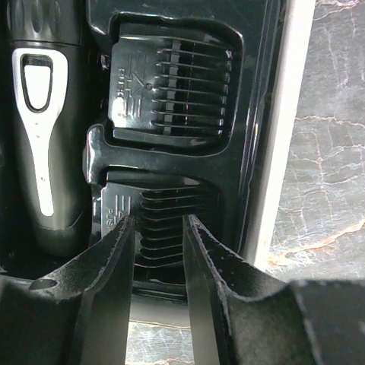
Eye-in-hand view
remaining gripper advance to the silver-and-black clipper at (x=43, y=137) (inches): 1.0
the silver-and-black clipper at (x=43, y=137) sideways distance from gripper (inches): 2.0 left
